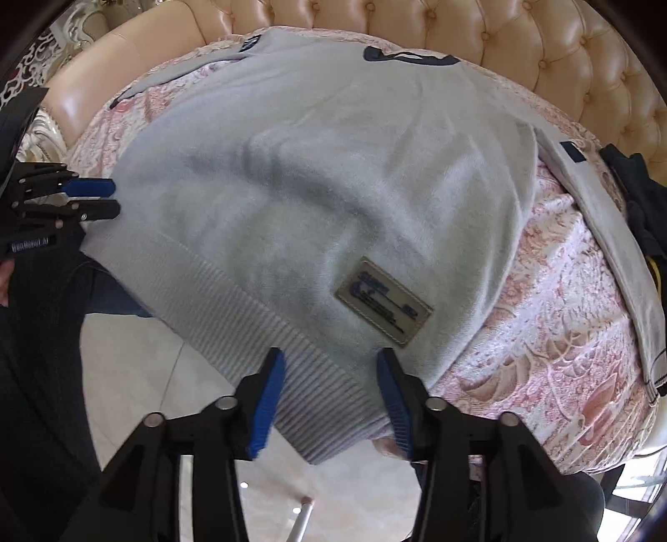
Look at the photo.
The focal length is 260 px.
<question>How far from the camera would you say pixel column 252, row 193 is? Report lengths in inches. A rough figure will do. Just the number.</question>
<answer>6</answer>
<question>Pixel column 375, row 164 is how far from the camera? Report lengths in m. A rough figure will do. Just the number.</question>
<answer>0.13</answer>
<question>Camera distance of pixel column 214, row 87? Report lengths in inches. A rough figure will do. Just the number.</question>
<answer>7</answer>
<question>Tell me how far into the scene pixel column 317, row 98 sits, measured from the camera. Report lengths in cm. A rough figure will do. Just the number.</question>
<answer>17</answer>
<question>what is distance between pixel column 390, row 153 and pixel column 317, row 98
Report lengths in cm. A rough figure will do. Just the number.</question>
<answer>10</answer>
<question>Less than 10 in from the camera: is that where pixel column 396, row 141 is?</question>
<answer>yes</answer>
